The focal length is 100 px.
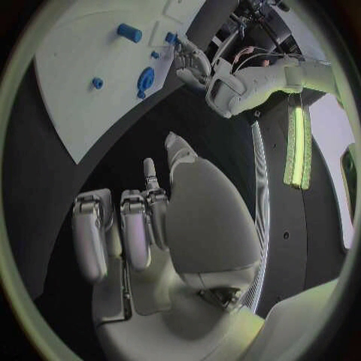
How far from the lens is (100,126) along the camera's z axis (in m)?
0.19

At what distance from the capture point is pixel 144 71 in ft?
0.66

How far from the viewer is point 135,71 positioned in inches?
6.89

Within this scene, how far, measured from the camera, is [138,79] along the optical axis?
20.9 centimetres

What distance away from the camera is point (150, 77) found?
0.729 feet

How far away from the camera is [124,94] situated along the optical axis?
202 millimetres

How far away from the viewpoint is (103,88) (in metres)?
0.13

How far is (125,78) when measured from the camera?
164 millimetres

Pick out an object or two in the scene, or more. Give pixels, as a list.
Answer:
- board (68, 90)
